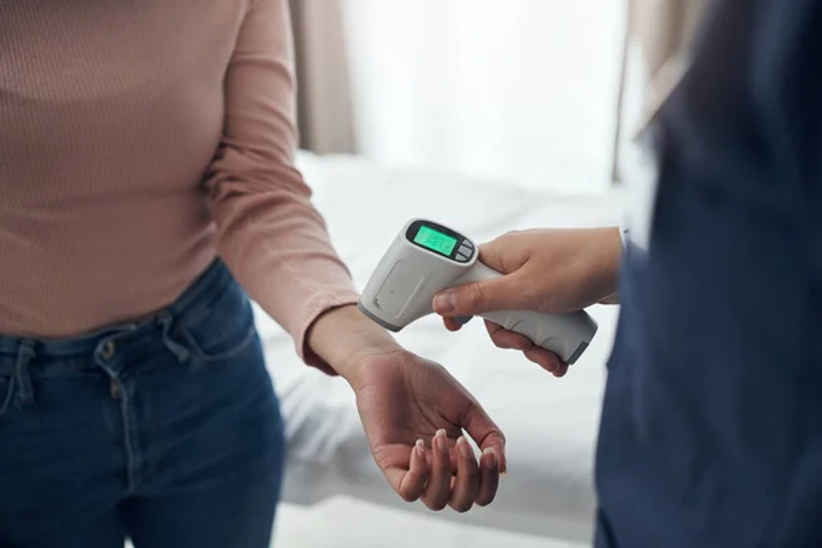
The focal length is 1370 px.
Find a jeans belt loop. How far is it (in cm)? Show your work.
Location: (25, 374)
Edge pixels: (25, 340), (25, 406)
Span in pixels = 406 - 340 = 66 px
Actual span ≈ 5.0 cm
Distance = focal length * actual span / span in pixels = 1370 * 5.0 / 66 = 103.8 cm
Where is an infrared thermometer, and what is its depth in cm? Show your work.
Location: (450, 269)
Edge pixels: (381, 260), (592, 337)
Span in pixels = sqrt((592 - 381)^2 + (337 - 260)^2) = 225 px
Actual span ≈ 16.9 cm
Distance = focal length * actual span / span in pixels = 1370 * 16.9 / 225 = 102.9 cm
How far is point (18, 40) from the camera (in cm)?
100.6
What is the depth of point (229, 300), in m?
1.176
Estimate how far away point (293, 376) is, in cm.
149.4
